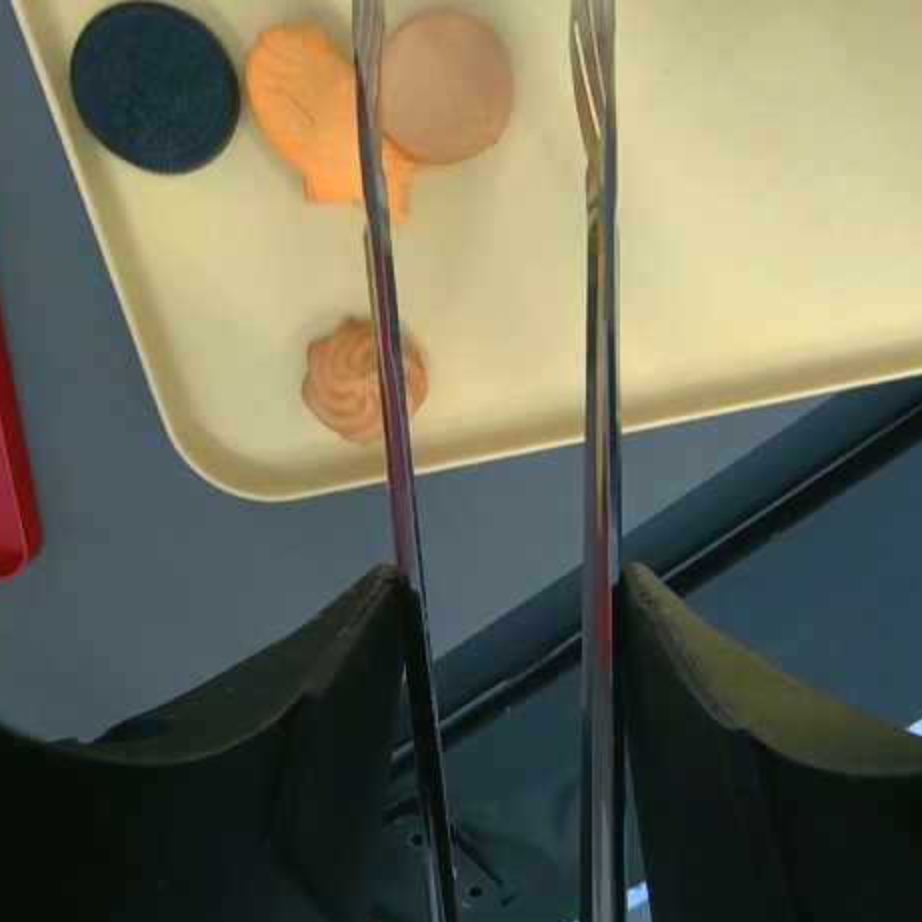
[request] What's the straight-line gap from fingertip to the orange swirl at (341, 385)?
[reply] about 13.3 cm
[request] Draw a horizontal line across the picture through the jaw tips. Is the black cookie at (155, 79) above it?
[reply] yes
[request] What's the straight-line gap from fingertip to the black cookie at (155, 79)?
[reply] about 18.5 cm
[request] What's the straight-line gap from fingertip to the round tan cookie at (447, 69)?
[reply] about 16.4 cm
